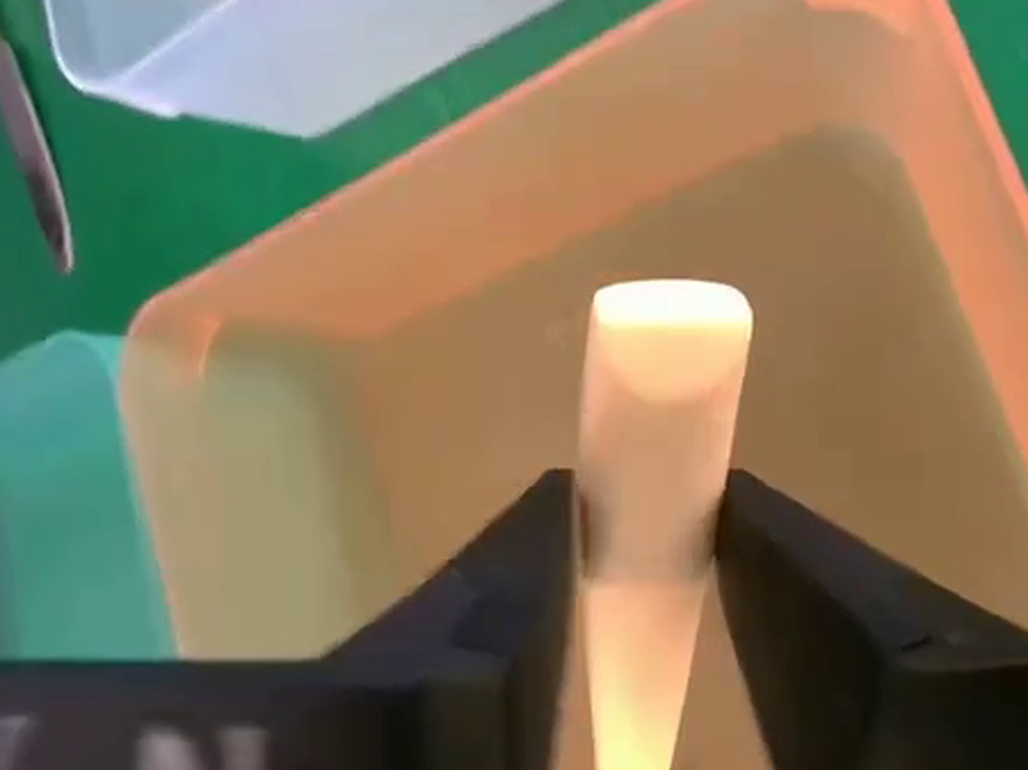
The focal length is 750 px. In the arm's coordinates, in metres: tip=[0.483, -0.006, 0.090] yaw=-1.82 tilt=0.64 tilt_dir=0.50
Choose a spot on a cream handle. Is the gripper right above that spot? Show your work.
Cream handle: pixel (661, 442)
Going straight down, the gripper lands at: (668, 511)
Error right in the picture ≈ 0.007 m
Error up in the picture ≈ 0.010 m
Picture right, in the arm's axes = (cos(yaw), sin(yaw)) = (cos(-1.82), sin(-1.82)) = (-0.247, -0.969)
Picture up, in the arm's axes = (-sin(yaw), cos(yaw)) = (0.969, -0.247)
Move = error right * picture right + error up * picture up = 0.007 * (-0.247, -0.969) + 0.010 * (0.969, -0.247) = (0.008, -0.009) m
Goal = tip + move = (0.483, -0.006) + (0.008, -0.009) = (0.491, -0.015) m
Length of the move = sqrt(0.008^2 + (-0.009)^2) = 0.012 m
Lined up (within 0.02 m)? 0.012 < 0.02, so yes
